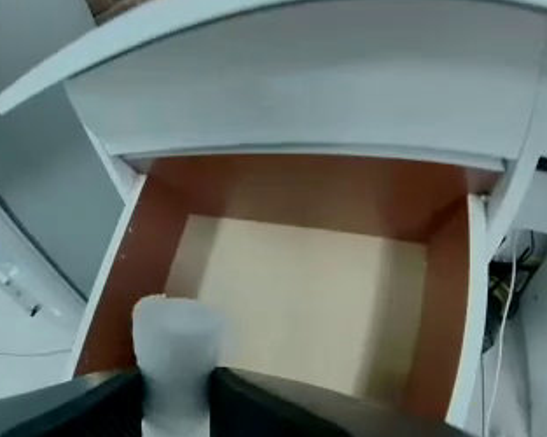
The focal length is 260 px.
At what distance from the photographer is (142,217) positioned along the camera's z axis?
0.257 m

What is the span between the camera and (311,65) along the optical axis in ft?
0.415

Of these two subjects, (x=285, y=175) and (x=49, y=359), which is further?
(x=49, y=359)

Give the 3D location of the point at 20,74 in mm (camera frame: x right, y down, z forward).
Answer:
(-523, -348, 364)

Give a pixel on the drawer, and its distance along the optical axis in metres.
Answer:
(311,285), 0.292 metres

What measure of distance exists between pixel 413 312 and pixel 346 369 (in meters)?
0.087

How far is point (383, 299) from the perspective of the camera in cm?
27.6

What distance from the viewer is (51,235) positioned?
19.01 inches

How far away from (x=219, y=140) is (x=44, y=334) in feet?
4.348

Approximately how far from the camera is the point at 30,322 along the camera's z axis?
0.861 metres

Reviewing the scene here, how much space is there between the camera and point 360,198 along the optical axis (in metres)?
0.228

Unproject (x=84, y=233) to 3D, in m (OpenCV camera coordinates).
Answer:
(-0.510, 0.037, 0.594)

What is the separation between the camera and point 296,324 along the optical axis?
0.907 feet

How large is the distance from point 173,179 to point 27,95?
160mm

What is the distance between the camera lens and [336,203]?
0.809 ft

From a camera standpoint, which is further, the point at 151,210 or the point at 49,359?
the point at 49,359

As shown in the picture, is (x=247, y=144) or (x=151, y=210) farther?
(x=151, y=210)

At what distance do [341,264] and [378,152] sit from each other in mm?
156
